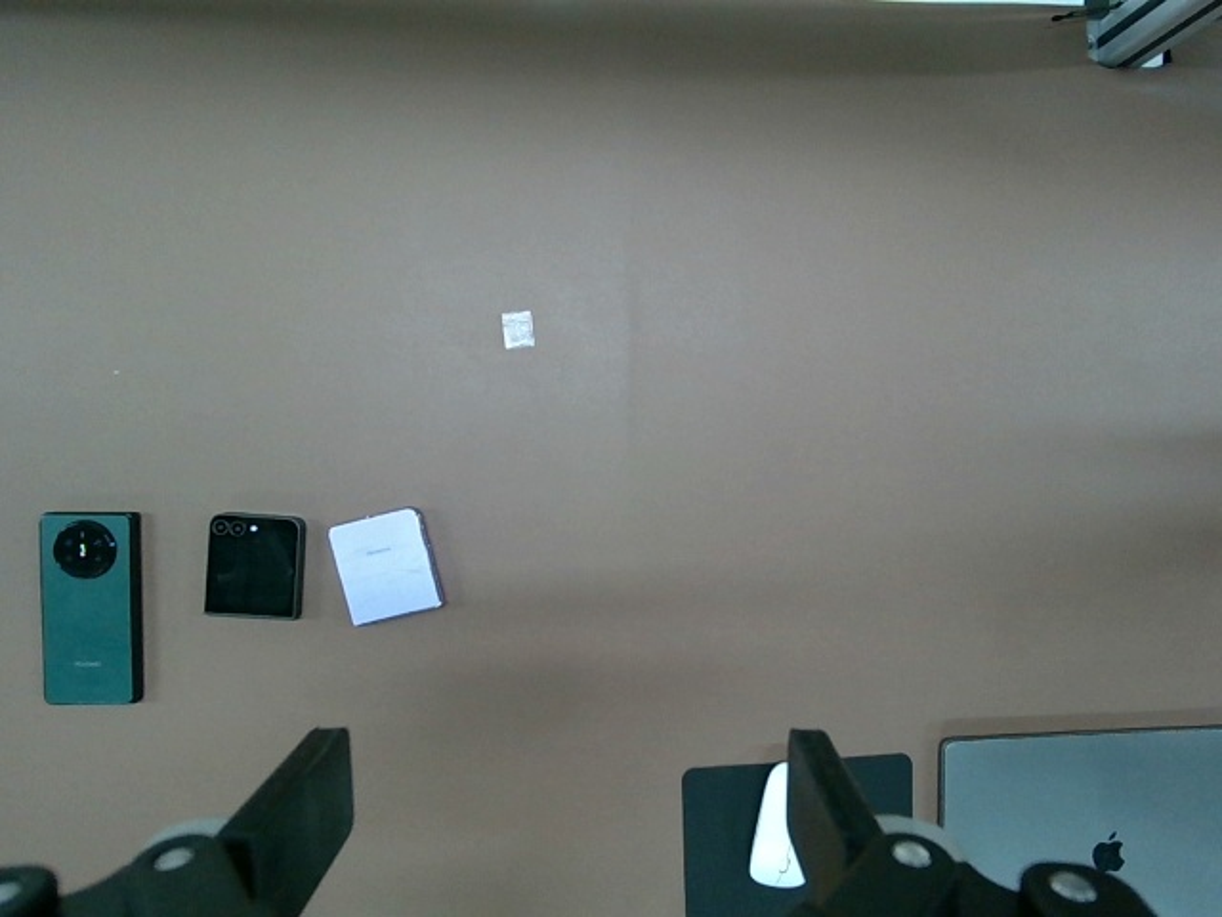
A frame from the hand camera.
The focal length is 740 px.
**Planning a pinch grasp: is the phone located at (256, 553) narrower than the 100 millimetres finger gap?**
yep

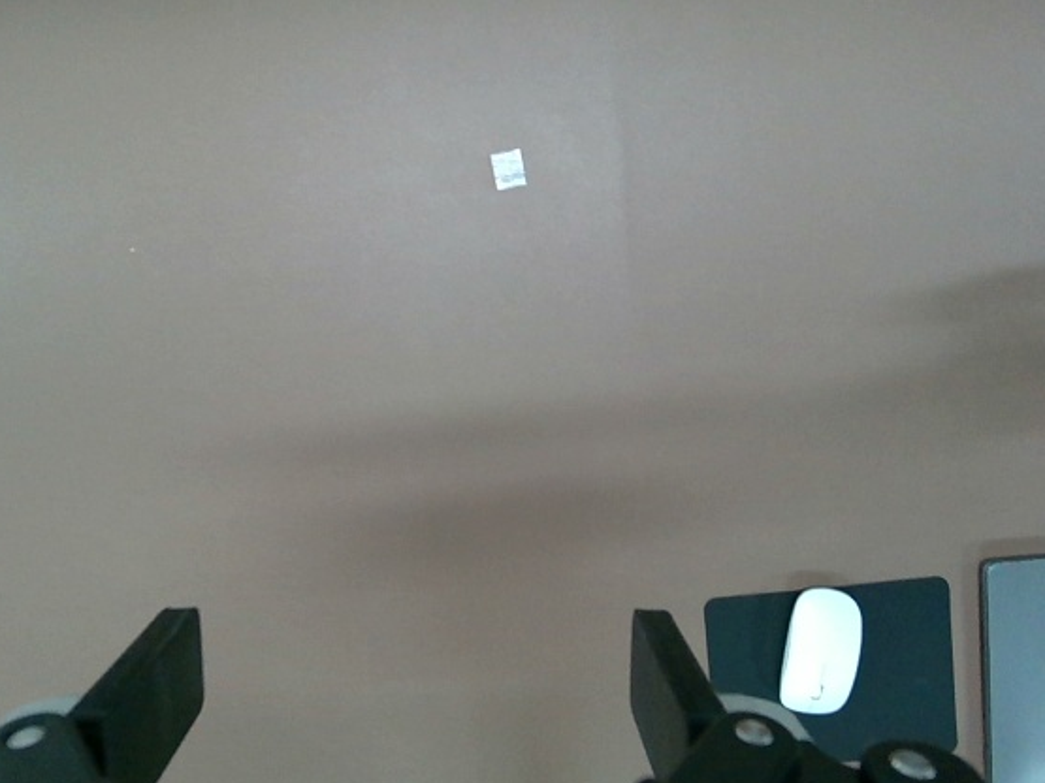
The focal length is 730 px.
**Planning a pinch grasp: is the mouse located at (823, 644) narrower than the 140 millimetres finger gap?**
yep

